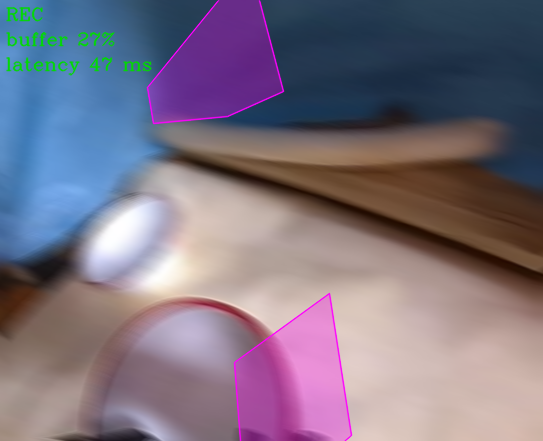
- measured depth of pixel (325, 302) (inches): 11.5
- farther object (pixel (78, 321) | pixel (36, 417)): pixel (78, 321)
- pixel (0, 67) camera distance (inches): 11.0
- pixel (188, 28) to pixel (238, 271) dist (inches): 6.5
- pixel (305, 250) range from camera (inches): 12.8
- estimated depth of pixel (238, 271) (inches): 13.2
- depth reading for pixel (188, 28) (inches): 12.5
